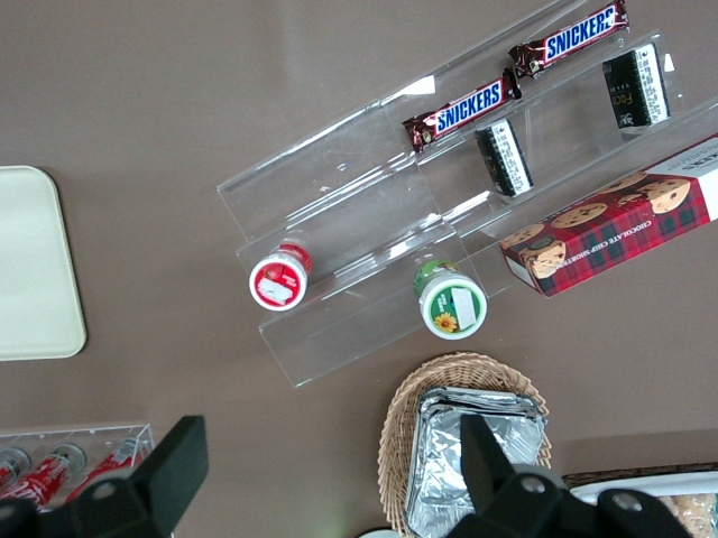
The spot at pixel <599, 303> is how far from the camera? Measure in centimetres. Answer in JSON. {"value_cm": 61.6}
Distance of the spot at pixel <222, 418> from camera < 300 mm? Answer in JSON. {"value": false}
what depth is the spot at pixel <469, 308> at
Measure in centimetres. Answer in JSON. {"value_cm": 37.0}
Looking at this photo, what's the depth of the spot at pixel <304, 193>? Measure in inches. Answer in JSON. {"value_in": 22.3}
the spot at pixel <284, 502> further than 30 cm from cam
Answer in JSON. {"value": true}
